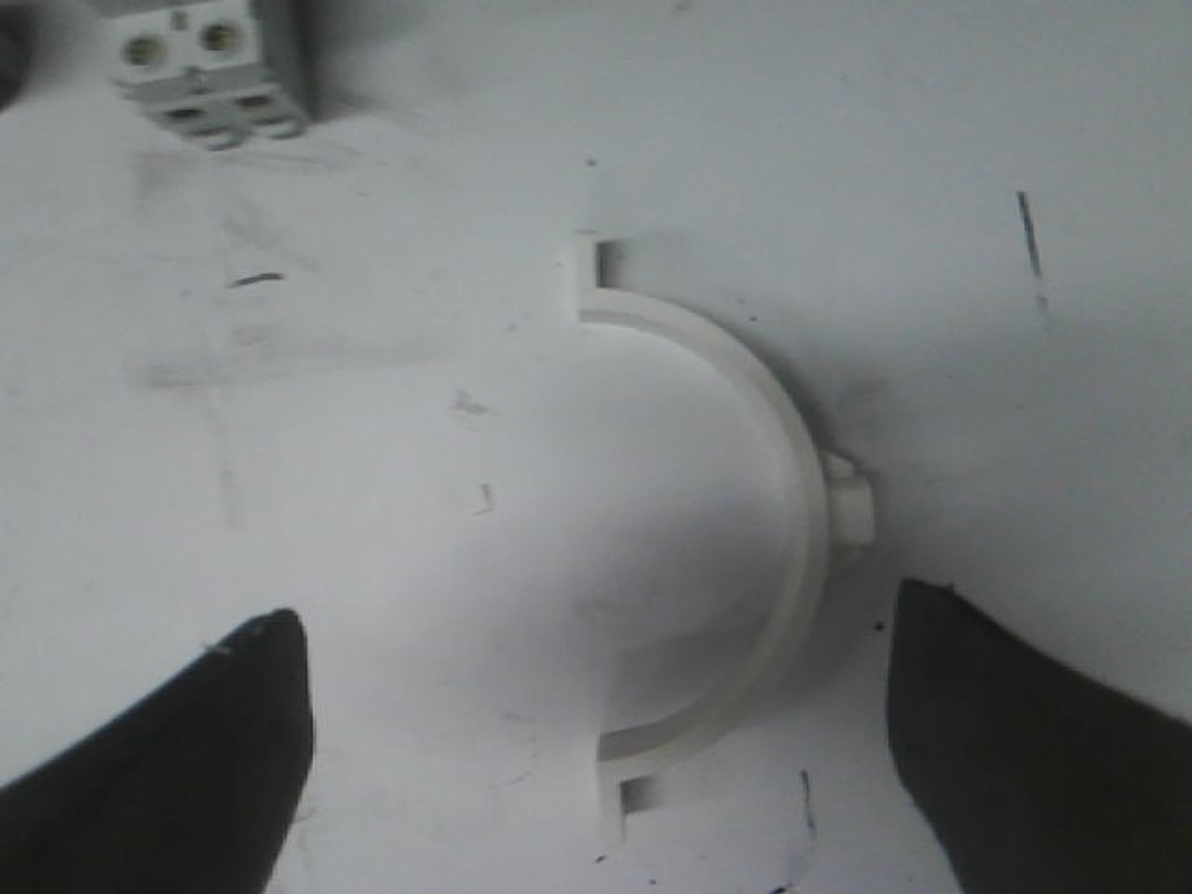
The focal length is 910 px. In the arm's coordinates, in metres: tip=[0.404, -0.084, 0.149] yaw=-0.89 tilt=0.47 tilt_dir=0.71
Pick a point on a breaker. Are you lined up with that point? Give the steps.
Breaker: pixel (213, 69)
Spot straight below the gripper: (619, 600)
Gap right in the picture ≈ -0.090 m
Gap up in the picture ≈ 0.127 m
Picture right, in the arm's axes = (cos(yaw), sin(yaw)) = (cos(-0.89), sin(-0.89)) = (0.629, -0.777)
Picture up, in the arm's axes = (-sin(yaw), cos(yaw)) = (0.777, 0.629)
Move = gap right · picture right + gap up · picture up = -0.090 · (0.629, -0.777) + 0.127 · (0.777, 0.629) = (0.042, 0.150) m
New position = tip + move = (0.404, -0.084) + (0.042, 0.150) = (0.446, 0.066) m
Length of the move = √(0.042² + 0.150²) = 0.156 m
Lined up (within 0.02 m)? 0.156 ≥ 0.02, so no
